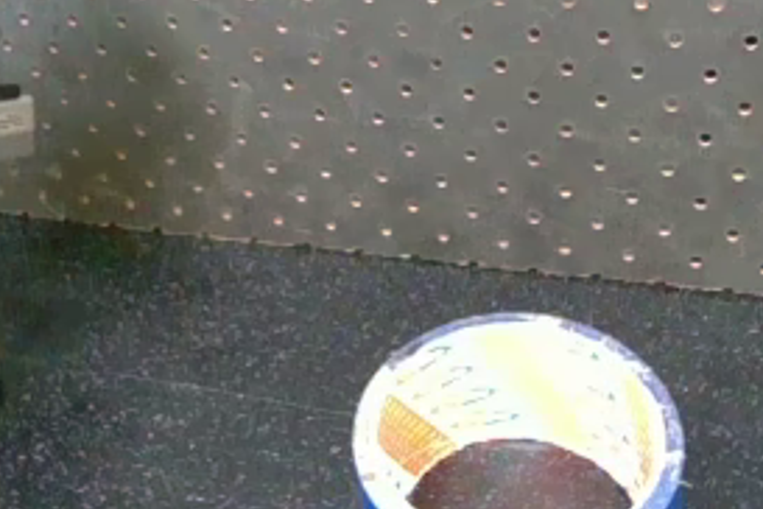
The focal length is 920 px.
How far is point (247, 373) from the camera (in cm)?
35.1
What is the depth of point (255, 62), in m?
0.391
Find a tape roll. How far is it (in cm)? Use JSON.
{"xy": [510, 381], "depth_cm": 29.3}
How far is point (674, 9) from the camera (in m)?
0.328
